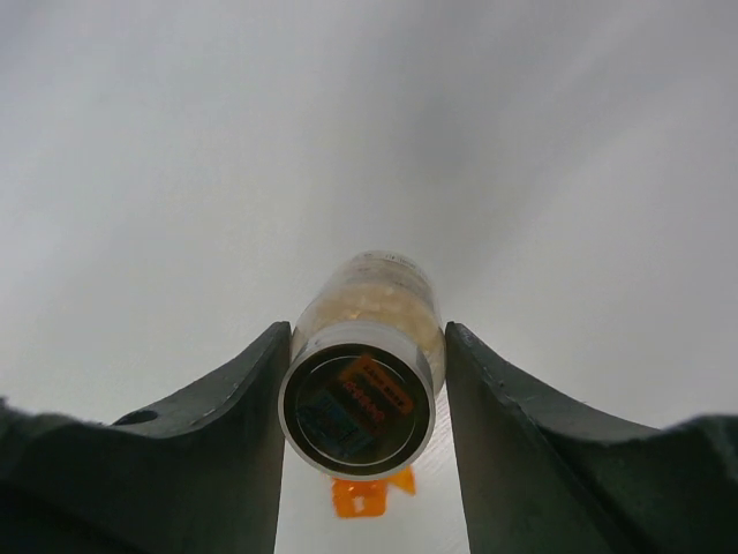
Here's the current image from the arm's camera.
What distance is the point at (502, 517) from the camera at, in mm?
85
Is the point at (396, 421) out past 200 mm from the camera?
No.
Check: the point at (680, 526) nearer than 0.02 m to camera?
No.
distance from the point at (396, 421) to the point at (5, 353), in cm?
45.1
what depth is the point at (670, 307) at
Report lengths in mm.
334
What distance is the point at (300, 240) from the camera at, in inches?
14.4
